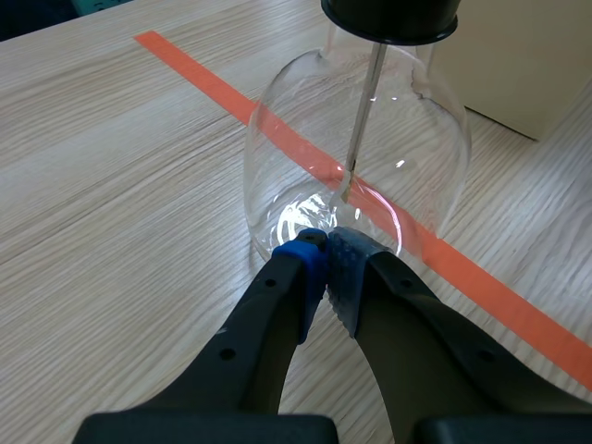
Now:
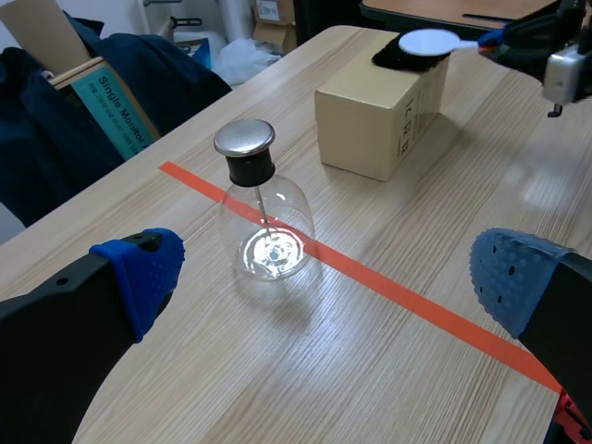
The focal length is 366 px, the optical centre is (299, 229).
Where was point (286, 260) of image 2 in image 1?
hidden
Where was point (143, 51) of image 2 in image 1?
out of view
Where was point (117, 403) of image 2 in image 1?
out of view
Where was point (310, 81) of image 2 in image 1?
out of view
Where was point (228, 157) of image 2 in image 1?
out of view
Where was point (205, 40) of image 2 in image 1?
out of view
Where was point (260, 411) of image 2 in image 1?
out of view
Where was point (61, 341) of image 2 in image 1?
on the gripper
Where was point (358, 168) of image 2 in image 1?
[494, 109]
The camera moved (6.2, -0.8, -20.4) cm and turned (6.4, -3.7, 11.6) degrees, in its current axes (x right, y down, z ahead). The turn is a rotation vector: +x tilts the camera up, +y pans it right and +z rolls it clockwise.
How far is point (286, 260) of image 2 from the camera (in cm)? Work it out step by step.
In image 1: hidden, so can't triangulate
Depth by eye: about 36.4 cm
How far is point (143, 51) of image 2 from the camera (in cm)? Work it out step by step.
In image 1: out of view, so can't triangulate
Depth by eye: about 59.1 cm
